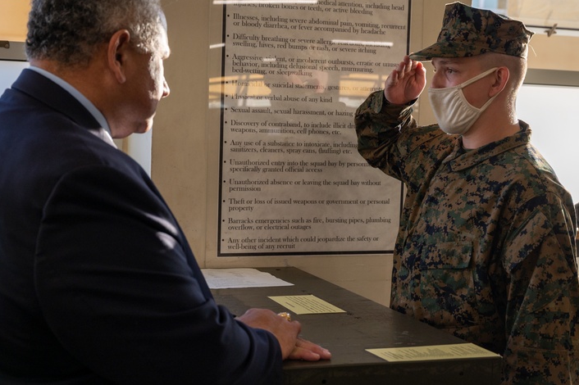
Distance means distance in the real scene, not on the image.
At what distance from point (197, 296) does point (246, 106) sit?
1354mm

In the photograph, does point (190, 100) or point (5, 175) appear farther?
point (190, 100)

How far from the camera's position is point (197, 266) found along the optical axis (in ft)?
4.08

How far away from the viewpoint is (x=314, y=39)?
2.45m

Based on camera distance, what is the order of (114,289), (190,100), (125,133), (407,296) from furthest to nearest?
(190,100) > (407,296) > (125,133) > (114,289)

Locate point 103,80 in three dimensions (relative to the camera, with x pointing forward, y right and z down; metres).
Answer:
(1.23, -0.31, -0.19)

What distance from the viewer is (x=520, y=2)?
126 inches

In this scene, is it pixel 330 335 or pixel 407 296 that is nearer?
pixel 330 335

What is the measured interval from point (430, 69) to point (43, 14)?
1.67m

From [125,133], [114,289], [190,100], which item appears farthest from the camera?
[190,100]

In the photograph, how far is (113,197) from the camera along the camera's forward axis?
1054mm

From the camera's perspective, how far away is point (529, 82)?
3227mm

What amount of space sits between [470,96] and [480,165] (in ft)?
0.66

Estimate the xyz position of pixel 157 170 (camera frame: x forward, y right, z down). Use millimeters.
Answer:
(2314, -416, -68)

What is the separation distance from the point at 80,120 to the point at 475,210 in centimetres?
105

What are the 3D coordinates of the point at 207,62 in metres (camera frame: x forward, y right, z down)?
(2.35, -0.26, -0.41)

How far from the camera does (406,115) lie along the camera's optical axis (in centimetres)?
231

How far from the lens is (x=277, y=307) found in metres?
1.72

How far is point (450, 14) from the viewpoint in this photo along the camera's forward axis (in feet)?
6.81

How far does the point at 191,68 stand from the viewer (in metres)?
2.33

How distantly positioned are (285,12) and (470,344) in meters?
1.35

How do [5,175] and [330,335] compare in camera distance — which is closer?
[5,175]

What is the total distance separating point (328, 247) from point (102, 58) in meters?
1.42
